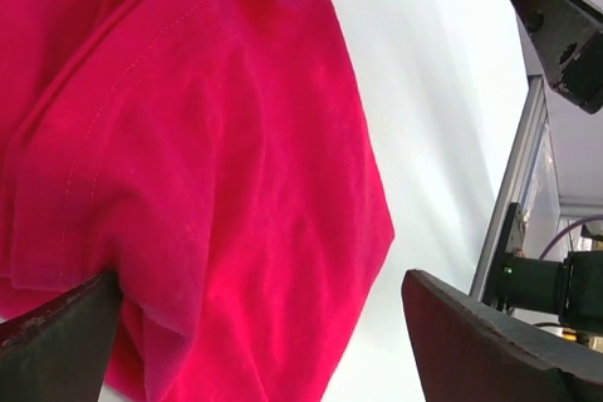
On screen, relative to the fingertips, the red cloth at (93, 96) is higher.
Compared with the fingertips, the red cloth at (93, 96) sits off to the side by 5.0 cm left.
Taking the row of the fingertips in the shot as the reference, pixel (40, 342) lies below it.
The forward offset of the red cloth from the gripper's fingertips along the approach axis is 4.3 cm.
